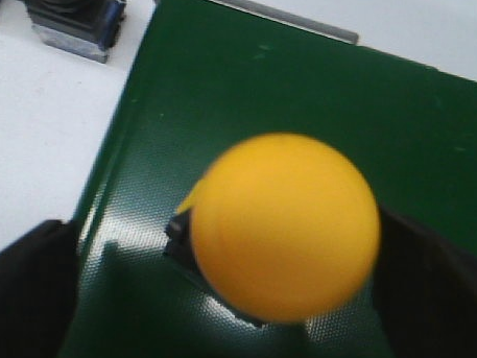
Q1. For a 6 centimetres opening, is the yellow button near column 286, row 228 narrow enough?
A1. yes

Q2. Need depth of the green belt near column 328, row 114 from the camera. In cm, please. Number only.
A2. 19.0

